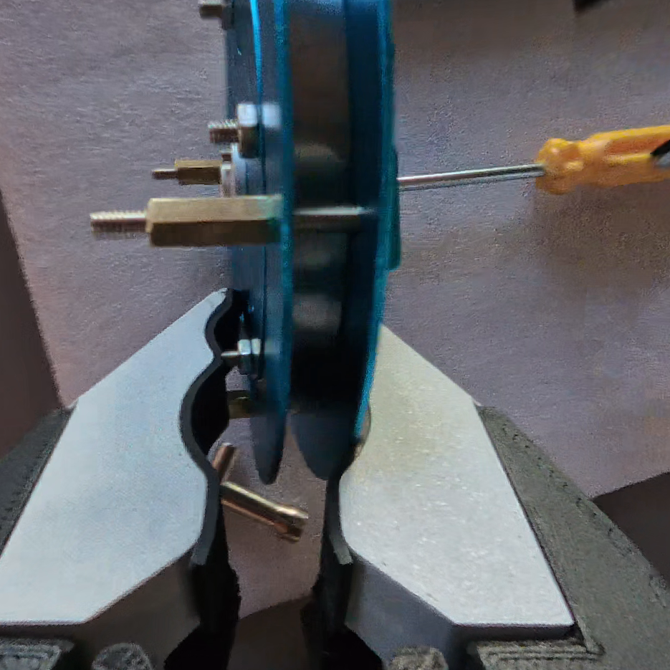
How much is the distance from the blue double-disc assembly at (329, 107) to the spot at (502, 547)?
(A) 6.1 cm
(B) 3.0 cm
(C) 12.4 cm
(A)
Now find how far the spot at (338, 107) is from the spot at (216, 233).
(A) 1.2 cm
(B) 2.4 cm
(C) 0.6 cm
(D) 0.3 cm
(B)
Give me the depth of the spot at (448, 251).
(A) 11.9 cm
(B) 50.5 cm
(C) 31.2 cm
(D) 19.3 cm
(D)
Measure the spot at (461, 562) to the spot at (265, 344), straight line.
(A) 2.0 cm
(B) 4.4 cm
(B)
I want to know how far the blue double-disc assembly at (329, 107) is from the camera.
(A) 7.9 cm
(B) 5.3 cm
(C) 3.5 cm
(D) 11.8 cm
(A)
Please report the distance between the lens and the spot at (461, 562).
(A) 2.8 cm
(B) 4.5 cm
(C) 7.1 cm
(C)
What distance is the spot at (130, 420) from the camera at?
(A) 18.0 cm
(B) 9.0 cm
(B)
What's the camera depth reading for the spot at (265, 344)?
(A) 16.5 cm
(B) 9.5 cm
(B)
